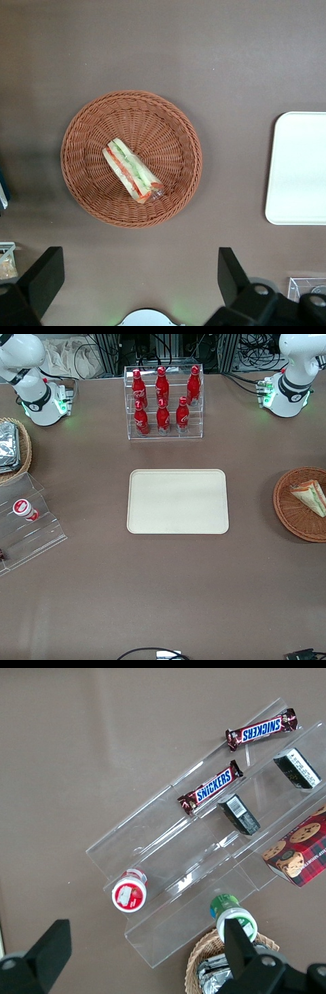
Estimate the distance between the camera and point x=74, y=203. [inches] -> 24.7
Checking: how far is the sandwich located at x=133, y=170 from my camera right now (inches)? -> 20.0
Which is more close to camera, point x=165, y=100 or point x=191, y=287? -> point x=165, y=100
I'd like the distance from the camera to the tray located at x=323, y=170. [inches] -> 23.6
Checking: how far is point x=72, y=259 from my camera right now (inches)? -> 26.1
In three-dimensional space, how far apart are the basket located at x=90, y=136 and the tray located at x=323, y=170 (inches)? -> 20.9
